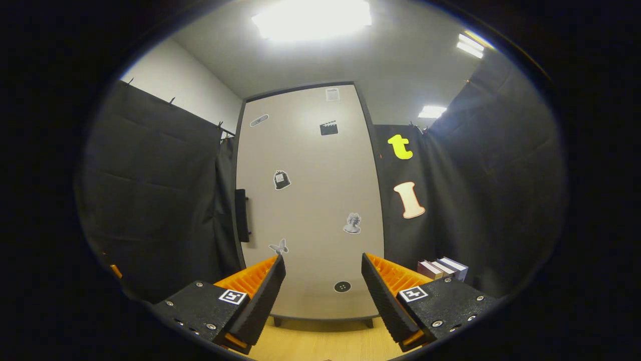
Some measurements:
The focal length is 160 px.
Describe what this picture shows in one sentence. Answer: A wide-angle view from behind a black and orange gripper shows a tall pale door or panel decorated with stickers, with dark curtains on both sides, a yellow letter t and a pale letter-like shape on the right, and a few books below them.
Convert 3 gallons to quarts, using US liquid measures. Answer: 12 quarts
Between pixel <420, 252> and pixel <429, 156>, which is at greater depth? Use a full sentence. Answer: Of pixel <420, 252> and pixel <429, 156>, the one with the larger depth is pixel <429, 156>.
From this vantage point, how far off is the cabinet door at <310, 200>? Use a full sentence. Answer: In camera coordinates, the cabinet door at <310, 200> has a depth of 0.361 m.
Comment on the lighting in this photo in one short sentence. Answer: A bright ceiling light is overexposed at the top, while the edges of the frame fall to black.
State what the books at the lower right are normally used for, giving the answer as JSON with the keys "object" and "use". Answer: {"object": "books", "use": "reading"}
